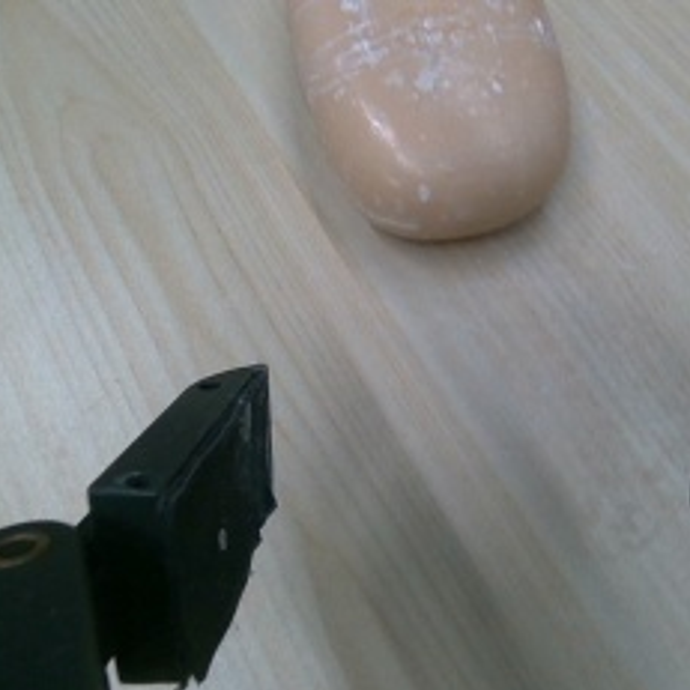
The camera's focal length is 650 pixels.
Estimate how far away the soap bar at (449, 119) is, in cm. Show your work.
Real size ≈ 5.3 cm
Opposite edges: (315, 119), (569, 119)
Apparent size = 569 - 315 = 254 px
Distance = focal length * real size / apparent size = 650 * 5.3 / 254 = 13.6 cm
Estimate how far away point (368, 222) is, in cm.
15.2
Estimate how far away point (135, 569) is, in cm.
6.5
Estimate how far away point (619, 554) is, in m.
0.134
